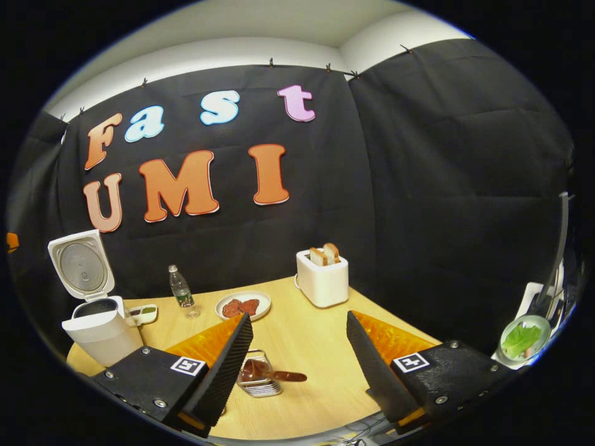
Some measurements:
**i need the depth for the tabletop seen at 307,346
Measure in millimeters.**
The depth is 379 millimeters.

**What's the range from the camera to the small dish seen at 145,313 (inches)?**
Depth: 20.8 inches.

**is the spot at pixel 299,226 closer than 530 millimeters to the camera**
no

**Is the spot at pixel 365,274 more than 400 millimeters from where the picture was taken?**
yes

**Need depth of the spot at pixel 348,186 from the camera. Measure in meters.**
Looks like 0.920 meters.

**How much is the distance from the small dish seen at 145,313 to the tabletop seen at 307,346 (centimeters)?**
Somewhere around 65.2 centimeters.

